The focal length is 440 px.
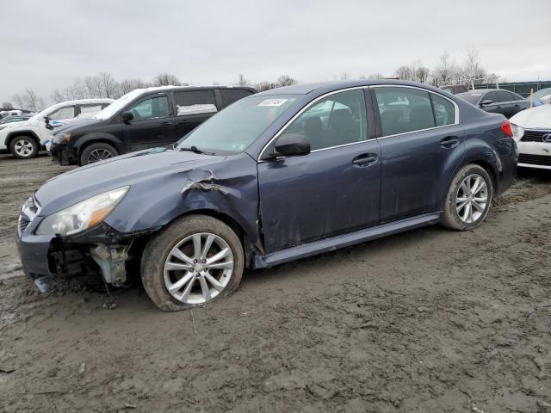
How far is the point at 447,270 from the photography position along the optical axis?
382cm

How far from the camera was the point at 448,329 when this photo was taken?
288 cm

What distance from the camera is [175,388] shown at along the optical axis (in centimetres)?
244

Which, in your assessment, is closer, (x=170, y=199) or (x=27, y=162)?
(x=170, y=199)

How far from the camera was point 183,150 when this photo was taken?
4051mm

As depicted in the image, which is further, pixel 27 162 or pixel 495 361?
pixel 27 162

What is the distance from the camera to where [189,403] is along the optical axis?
2307 mm

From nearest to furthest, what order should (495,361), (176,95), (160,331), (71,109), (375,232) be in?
(495,361) < (160,331) < (375,232) < (176,95) < (71,109)

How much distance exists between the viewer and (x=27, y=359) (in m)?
2.77

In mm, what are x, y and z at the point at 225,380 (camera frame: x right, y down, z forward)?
(-281, 991, 2479)

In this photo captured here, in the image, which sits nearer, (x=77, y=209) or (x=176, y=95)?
(x=77, y=209)

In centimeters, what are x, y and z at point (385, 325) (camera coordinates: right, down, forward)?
(75, 81, 296)

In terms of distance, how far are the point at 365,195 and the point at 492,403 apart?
6.56ft

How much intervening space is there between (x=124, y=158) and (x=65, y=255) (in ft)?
4.18

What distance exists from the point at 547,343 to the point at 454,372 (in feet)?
2.35

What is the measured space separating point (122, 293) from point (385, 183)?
2.47m

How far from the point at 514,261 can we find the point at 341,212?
5.47 ft

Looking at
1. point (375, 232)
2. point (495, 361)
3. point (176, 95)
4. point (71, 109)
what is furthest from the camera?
point (71, 109)

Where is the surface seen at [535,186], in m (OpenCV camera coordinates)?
(4.06, -0.32, 6.82)

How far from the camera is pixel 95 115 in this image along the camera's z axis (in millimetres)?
9602

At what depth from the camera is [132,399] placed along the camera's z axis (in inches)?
93.0

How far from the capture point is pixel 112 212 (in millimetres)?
3000

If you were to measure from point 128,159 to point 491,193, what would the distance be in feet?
12.6
